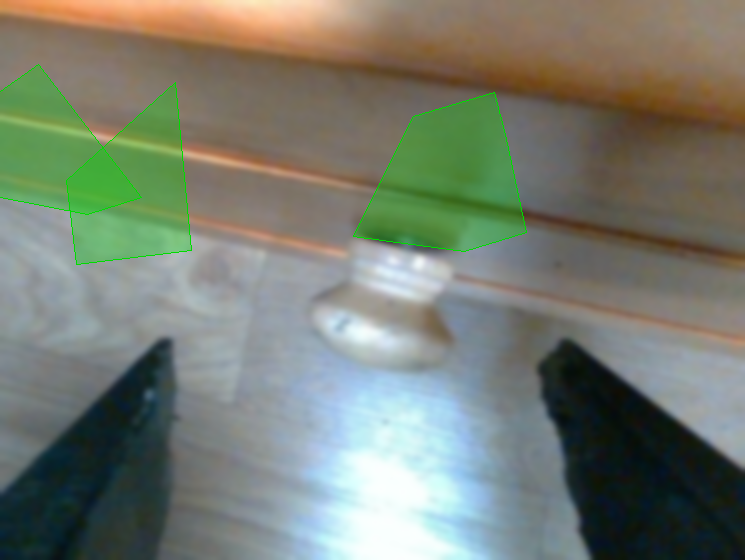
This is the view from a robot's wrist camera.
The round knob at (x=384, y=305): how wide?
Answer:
2.1 centimeters.
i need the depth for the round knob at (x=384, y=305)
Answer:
11.5 centimeters.
